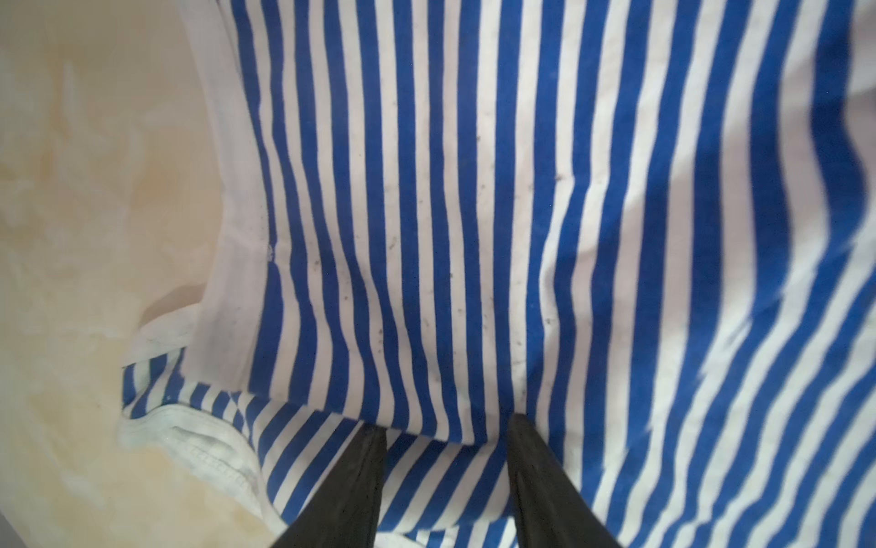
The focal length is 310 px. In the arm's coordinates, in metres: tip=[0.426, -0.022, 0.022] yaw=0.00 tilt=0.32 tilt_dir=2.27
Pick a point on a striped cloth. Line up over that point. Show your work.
Striped cloth: pixel (549, 204)
Going straight down, the gripper lands at: (446, 414)
Offset right in the picture: about 0.028 m
Offset up in the picture: about 0.067 m
Picture right, in the arm's axes = (cos(yaw), sin(yaw)) = (cos(0.00), sin(0.00)) = (1.000, 0.000)
Picture up, in the arm's axes = (-sin(yaw), cos(yaw)) = (0.000, 1.000)
Move = offset right * picture right + offset up * picture up = 0.028 * (1.000, 0.000) + 0.067 * (0.000, 1.000) = (0.028, 0.067) m
Target = tip + move = (0.426, -0.022) + (0.028, 0.067) = (0.454, 0.045) m
Distance to move = sqrt(0.028^2 + 0.067^2) = 0.073 m
Already lined up (within 0.02 m)? 0.073 >= 0.02, so no
